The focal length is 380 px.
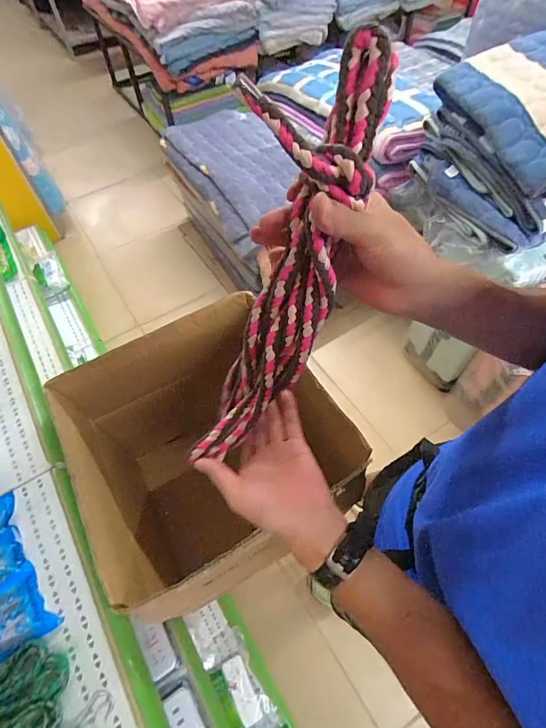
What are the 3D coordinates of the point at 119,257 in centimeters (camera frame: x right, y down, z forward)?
(-82.4, -57.3, 204.5)

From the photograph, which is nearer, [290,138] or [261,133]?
[290,138]

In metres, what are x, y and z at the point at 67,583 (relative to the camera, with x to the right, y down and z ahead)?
(-0.294, 0.314, 0.544)

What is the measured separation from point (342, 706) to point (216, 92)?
2983 millimetres

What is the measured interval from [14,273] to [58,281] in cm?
43.8

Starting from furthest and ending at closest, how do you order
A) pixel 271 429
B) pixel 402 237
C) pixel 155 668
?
pixel 155 668 → pixel 271 429 → pixel 402 237

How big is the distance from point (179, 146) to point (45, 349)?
1.135 meters

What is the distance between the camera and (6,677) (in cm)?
47.1

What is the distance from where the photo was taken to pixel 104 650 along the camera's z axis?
509mm

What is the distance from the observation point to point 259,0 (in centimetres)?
209.0

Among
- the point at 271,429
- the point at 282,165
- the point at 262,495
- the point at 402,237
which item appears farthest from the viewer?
the point at 282,165

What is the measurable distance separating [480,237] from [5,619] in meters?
1.343

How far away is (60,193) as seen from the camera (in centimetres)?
207.0

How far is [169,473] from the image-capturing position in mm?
963

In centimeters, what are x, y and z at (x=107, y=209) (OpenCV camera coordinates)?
(-97.1, -91.0, 223.5)

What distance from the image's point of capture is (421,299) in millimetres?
323

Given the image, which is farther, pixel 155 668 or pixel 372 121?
pixel 155 668

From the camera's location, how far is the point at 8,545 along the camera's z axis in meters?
0.535

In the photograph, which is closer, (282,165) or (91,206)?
(282,165)

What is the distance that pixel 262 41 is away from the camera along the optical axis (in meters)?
2.235

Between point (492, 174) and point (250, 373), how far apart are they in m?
1.078

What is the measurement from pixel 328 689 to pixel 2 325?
128.1 cm

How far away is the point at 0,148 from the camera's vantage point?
1.725 metres
